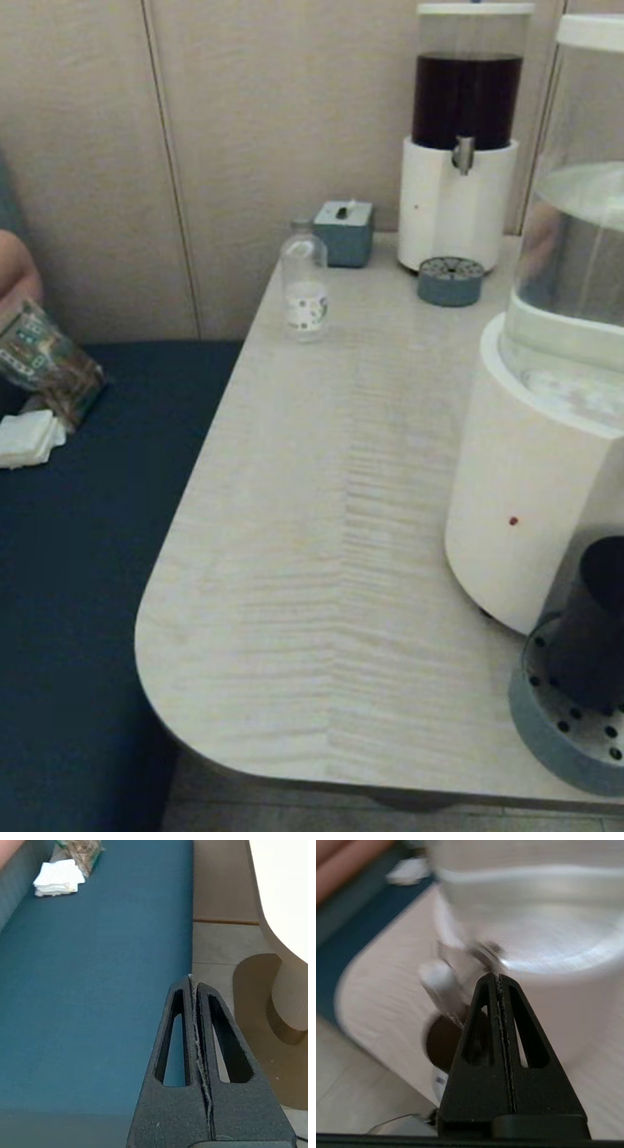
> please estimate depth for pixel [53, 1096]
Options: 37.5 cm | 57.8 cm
57.8 cm
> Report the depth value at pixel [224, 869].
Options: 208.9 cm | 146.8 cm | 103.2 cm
146.8 cm
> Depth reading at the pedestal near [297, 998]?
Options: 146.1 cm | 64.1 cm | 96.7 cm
96.7 cm
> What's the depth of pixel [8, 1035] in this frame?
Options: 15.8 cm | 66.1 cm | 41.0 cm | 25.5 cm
66.1 cm
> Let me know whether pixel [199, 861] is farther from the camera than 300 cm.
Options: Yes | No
No
